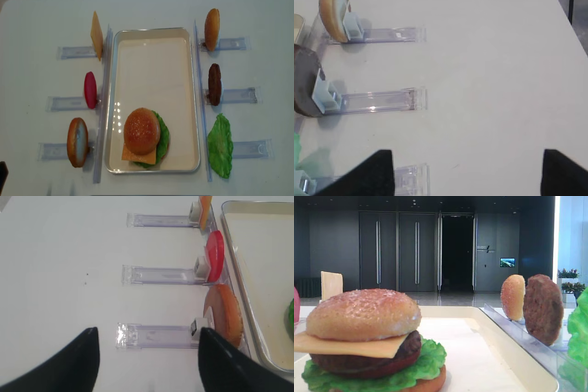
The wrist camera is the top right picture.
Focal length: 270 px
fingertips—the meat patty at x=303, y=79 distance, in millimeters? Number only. 294
